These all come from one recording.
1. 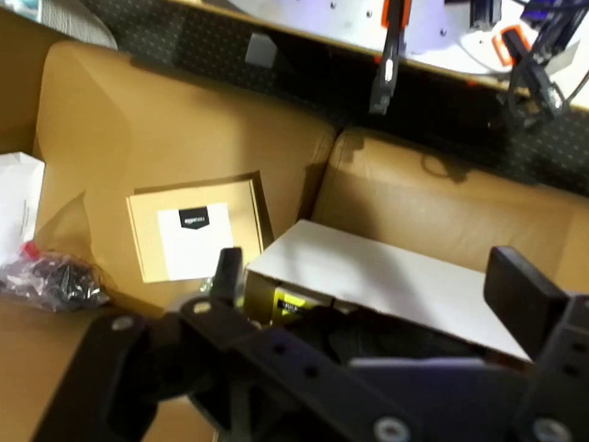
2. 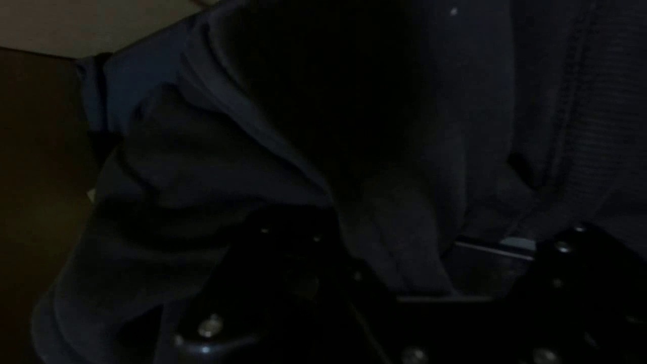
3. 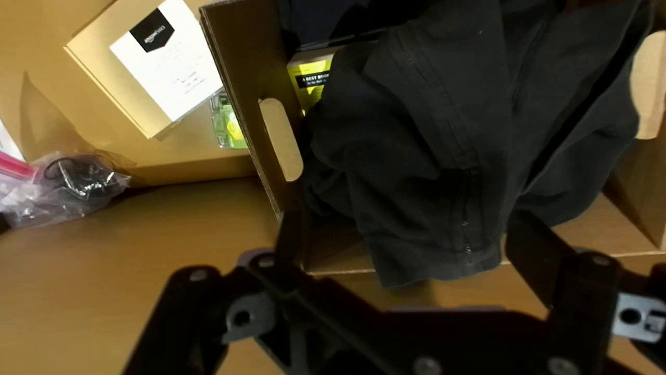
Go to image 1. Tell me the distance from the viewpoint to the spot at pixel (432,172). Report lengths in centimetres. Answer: 77.5 centimetres
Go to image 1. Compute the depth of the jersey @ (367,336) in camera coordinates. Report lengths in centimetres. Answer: 62.2 centimetres
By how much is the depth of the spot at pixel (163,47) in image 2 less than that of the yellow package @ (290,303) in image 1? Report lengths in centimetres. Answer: 50.6 centimetres
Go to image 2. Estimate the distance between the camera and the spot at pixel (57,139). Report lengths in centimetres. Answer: 25.8 centimetres
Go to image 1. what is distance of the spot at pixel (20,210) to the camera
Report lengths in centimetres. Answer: 87.0 centimetres
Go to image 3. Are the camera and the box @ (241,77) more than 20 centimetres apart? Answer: yes
